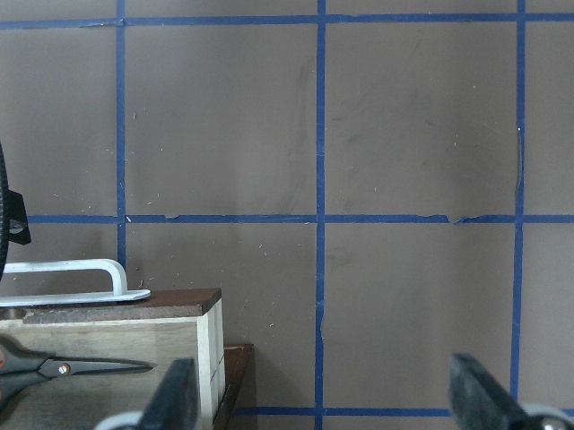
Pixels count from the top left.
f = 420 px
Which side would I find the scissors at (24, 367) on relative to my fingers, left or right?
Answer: left
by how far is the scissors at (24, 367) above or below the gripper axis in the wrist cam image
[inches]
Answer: down: 3.3 inches
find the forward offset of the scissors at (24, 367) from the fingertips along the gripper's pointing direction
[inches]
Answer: 6.5 inches
